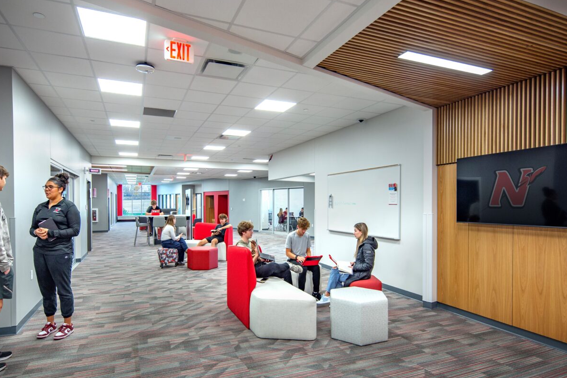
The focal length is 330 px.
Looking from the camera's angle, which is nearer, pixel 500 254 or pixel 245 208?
pixel 500 254

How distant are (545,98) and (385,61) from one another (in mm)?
1888

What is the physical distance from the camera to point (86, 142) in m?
9.15

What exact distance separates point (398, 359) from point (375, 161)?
12.4 ft

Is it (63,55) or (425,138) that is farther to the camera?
(425,138)

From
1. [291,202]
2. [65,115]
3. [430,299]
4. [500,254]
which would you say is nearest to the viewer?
[500,254]

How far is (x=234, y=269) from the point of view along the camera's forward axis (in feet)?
14.5

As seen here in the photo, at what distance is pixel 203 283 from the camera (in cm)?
641

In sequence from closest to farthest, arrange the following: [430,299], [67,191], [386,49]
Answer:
1. [386,49]
2. [430,299]
3. [67,191]

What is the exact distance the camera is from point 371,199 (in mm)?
6431

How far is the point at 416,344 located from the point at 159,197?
29858mm

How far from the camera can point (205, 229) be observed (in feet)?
31.8

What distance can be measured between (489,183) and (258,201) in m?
14.6

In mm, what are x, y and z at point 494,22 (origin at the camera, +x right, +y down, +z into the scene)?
(1715, -1359, 2752)

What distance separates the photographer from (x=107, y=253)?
33.5 feet

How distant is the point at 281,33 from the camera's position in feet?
10.4

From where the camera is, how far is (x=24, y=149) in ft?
13.7

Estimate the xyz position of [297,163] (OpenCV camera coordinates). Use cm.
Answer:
(40, -72, 957)

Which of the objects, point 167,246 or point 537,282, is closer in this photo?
point 537,282

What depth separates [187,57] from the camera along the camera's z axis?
3.46m

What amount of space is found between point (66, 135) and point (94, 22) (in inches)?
200

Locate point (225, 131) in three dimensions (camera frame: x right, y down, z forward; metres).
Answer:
(-1.36, -1.34, 7.74)

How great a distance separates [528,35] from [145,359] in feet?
15.1
